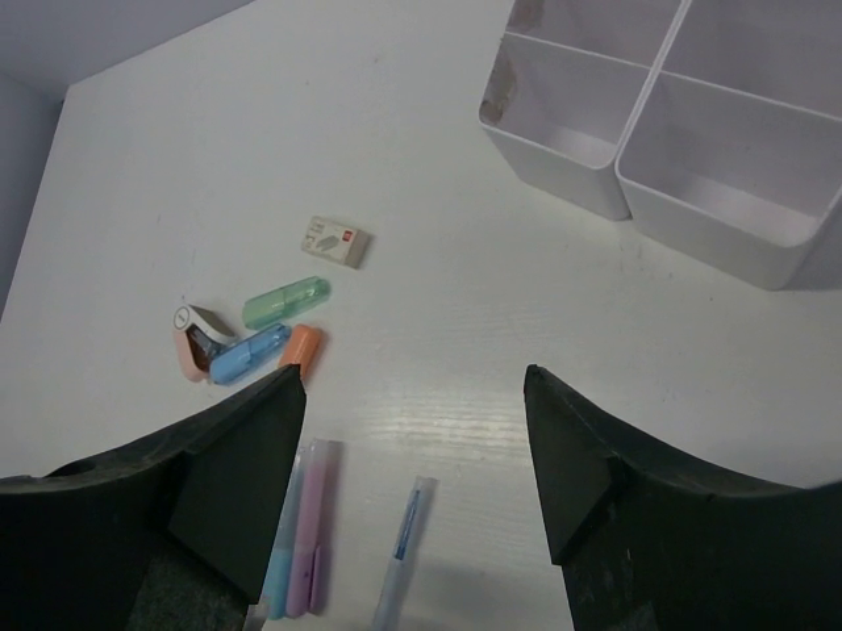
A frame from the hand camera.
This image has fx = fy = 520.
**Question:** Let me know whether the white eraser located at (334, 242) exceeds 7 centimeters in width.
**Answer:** no

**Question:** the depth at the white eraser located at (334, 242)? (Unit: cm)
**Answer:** Around 41.4 centimeters.

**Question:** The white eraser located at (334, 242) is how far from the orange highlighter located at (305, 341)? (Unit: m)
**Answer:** The distance is about 0.082 meters.

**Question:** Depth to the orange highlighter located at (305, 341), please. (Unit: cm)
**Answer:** 40.1 centimeters from the camera.

